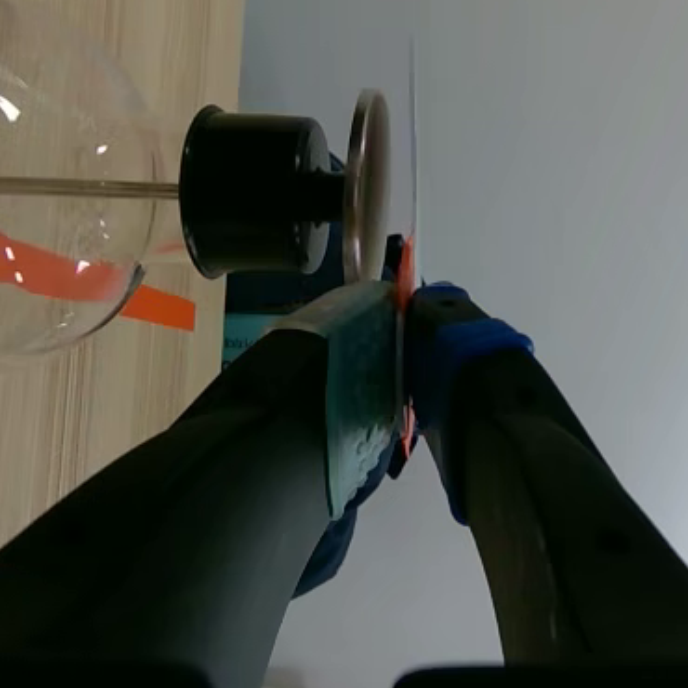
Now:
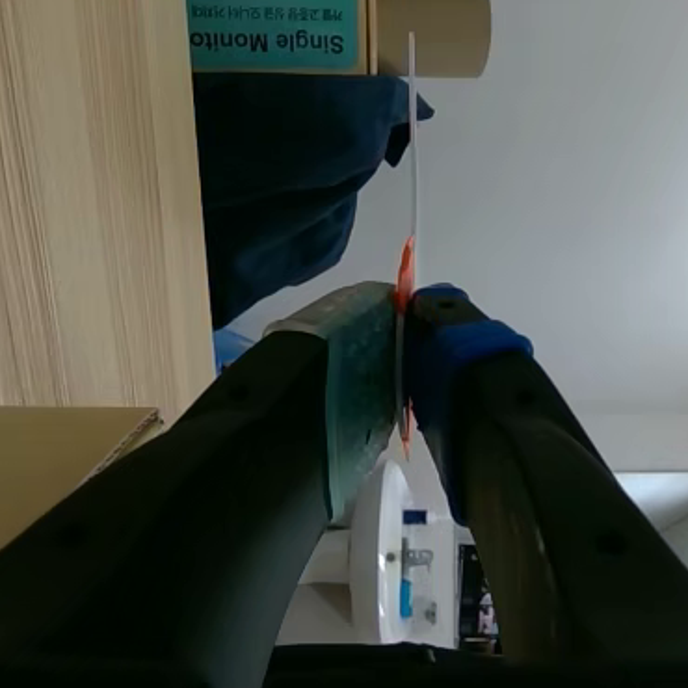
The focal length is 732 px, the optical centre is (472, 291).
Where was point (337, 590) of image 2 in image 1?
out of view
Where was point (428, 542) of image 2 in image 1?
out of view
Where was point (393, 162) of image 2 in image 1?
[393, 476]
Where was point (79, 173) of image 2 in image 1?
hidden
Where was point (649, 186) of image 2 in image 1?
[644, 494]
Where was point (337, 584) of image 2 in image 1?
out of view
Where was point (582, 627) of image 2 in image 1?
on the gripper
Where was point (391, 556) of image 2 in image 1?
out of view
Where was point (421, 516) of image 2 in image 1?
out of view
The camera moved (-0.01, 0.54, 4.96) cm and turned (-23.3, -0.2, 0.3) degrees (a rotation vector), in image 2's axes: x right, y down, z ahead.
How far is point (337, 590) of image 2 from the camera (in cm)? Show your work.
Match in image 1: out of view, so can't triangulate
Depth ≈ 231.6 cm
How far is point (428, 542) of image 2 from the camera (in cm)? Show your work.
Match in image 1: out of view, so can't triangulate
Depth ≈ 249.8 cm
